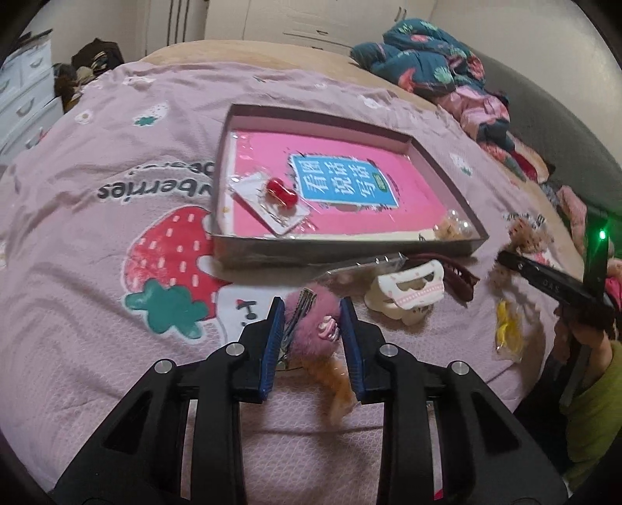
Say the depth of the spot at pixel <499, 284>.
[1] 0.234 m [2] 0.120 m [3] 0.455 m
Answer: 1
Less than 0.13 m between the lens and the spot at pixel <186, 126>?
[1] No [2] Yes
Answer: 1
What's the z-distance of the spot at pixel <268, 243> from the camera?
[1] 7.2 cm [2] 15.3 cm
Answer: 2
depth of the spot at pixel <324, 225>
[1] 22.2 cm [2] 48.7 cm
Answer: 1
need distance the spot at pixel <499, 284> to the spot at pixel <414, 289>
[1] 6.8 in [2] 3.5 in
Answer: 1
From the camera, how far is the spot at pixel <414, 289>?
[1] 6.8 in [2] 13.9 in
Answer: 1
